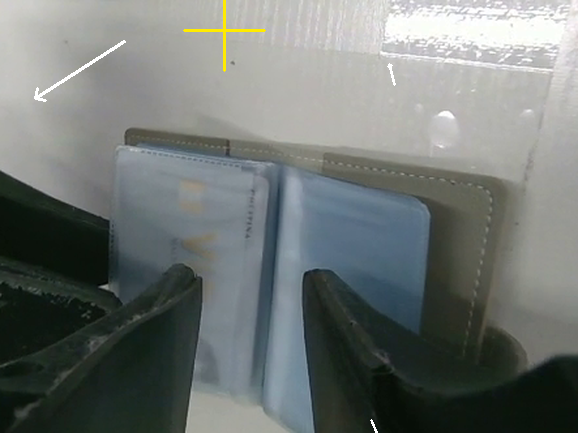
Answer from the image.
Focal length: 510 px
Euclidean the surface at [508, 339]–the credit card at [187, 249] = 0.111 m.
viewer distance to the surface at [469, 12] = 0.144 m.
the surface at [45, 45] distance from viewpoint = 0.258 m.
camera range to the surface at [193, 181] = 0.184 m.
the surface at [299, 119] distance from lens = 0.179 m.
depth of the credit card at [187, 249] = 0.190 m.
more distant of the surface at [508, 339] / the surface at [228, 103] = The surface at [228, 103].
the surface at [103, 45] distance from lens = 0.232 m.
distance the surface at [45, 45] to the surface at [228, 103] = 0.130 m.
